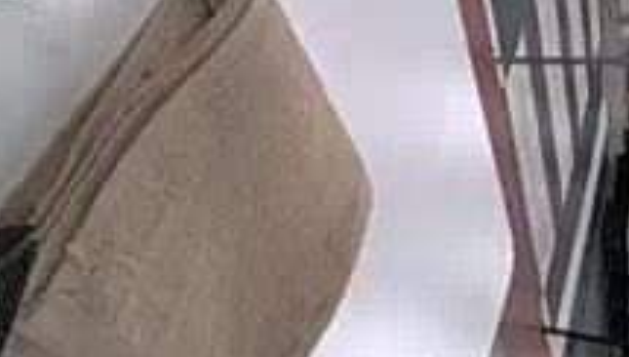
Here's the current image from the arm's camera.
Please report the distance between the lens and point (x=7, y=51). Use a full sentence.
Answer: Point (x=7, y=51) lies at roughly 22.5 cm from the camera.
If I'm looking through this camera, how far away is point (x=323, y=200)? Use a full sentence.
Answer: Along the camera's viewing axis, point (x=323, y=200) is 34.9 cm out.
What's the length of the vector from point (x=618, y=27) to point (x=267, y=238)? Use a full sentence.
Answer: The distance of point (x=618, y=27) from point (x=267, y=238) is about 793.8 cm.
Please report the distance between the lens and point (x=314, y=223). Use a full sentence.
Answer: From the lens, point (x=314, y=223) is about 34.6 cm away.
